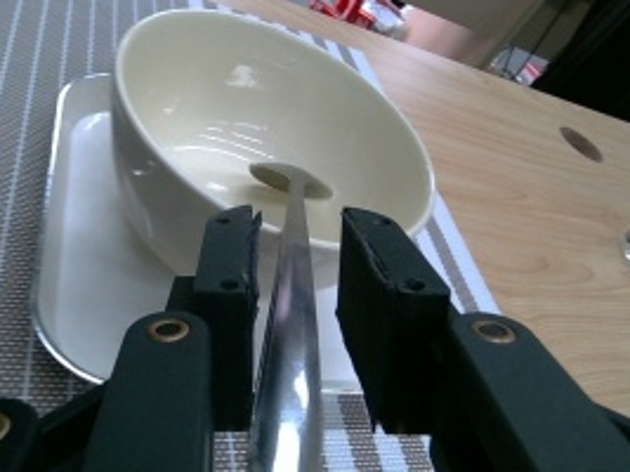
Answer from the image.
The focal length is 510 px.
Tell me which of the surface at column 220, row 312 and the cream bowl at pixel column 248, row 140 is more distant from the lens.

cream bowl at pixel column 248, row 140

Which is the more distant of the surface at column 222, row 105 and the surface at column 444, row 418?

surface at column 222, row 105

From the cream bowl at pixel column 248, row 140, how far is the surface at column 444, row 418? Use cm. Leave out the unit.

17.4

Camera-wise, the surface at column 404, row 258 or the surface at column 107, row 178, which is closer?

surface at column 404, row 258

When you look at this photo, can you tell me which of the two, the surface at column 95, row 126 or the surface at column 567, row 57, is positioned farther away from the camera that took it?

surface at column 567, row 57

